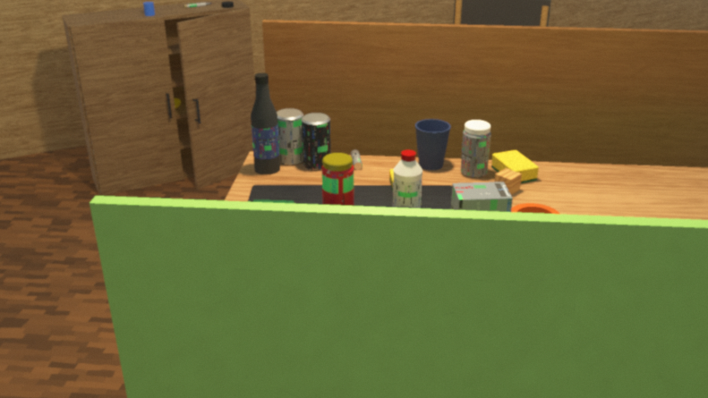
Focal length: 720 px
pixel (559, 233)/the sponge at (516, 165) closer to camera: pixel (559, 233)
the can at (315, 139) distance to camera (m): 1.65
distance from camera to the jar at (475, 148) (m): 1.62
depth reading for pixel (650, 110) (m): 1.94
